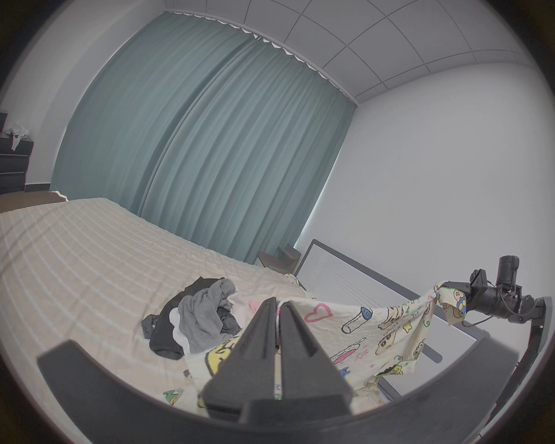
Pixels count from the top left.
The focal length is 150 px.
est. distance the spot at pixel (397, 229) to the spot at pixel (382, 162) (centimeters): 65.4
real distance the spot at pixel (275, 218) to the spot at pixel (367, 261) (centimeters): 106.1
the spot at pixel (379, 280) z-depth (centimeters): 71.7
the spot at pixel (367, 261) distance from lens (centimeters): 87.7
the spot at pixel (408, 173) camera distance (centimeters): 80.6
